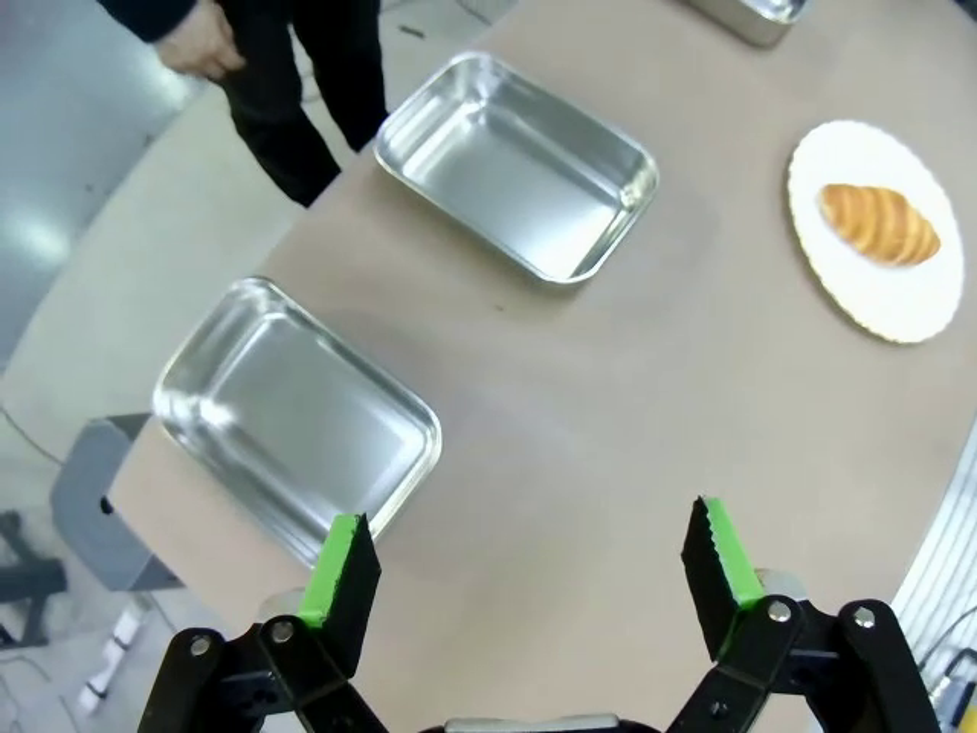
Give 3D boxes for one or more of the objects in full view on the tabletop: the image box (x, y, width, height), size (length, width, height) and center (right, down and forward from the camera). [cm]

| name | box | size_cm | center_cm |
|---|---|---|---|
| silver metal tray | [376, 53, 282, 231] | [18.6, 12.0, 4.8] | [2.3, -15.0, 39.8] |

